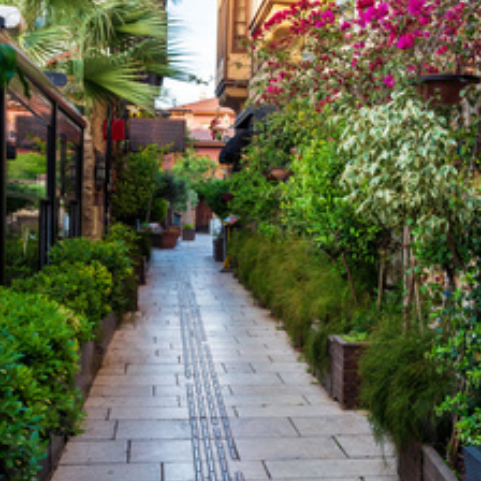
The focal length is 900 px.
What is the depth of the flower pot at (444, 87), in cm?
536.7
